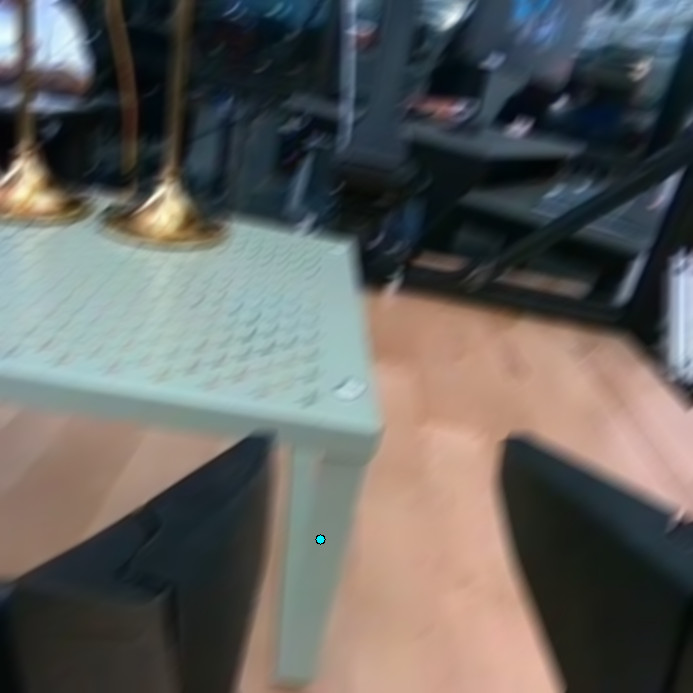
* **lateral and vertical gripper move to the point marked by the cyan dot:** Left: 0.013 m, then down: 0.087 m.
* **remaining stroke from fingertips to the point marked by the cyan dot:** 0.094 m.
